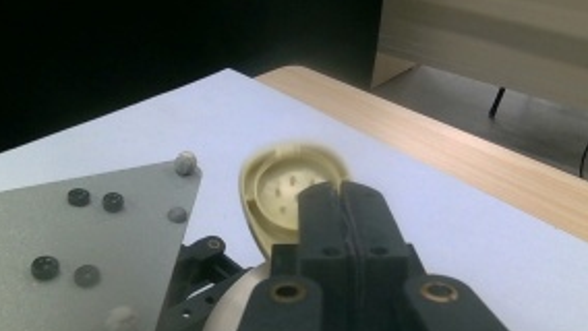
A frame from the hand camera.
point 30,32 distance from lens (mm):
655
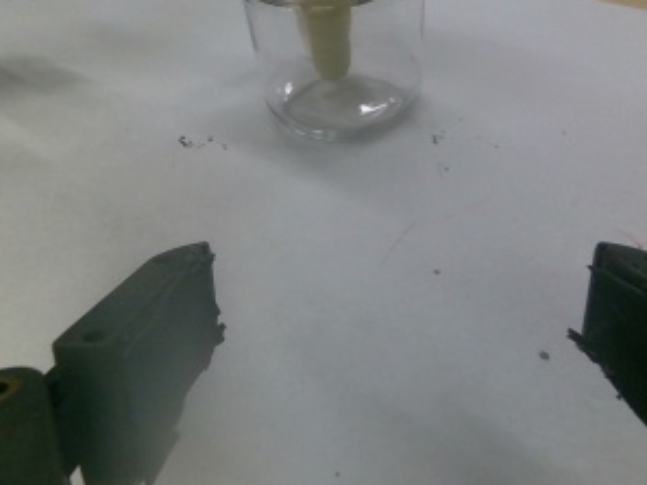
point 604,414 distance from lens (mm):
130
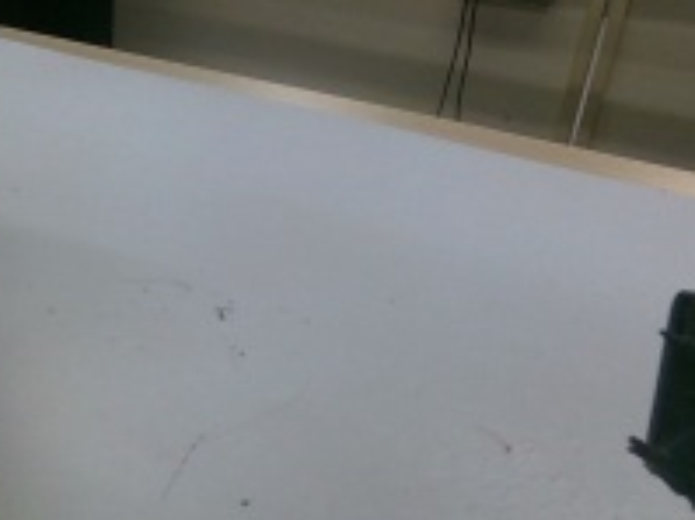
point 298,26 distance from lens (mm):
1599
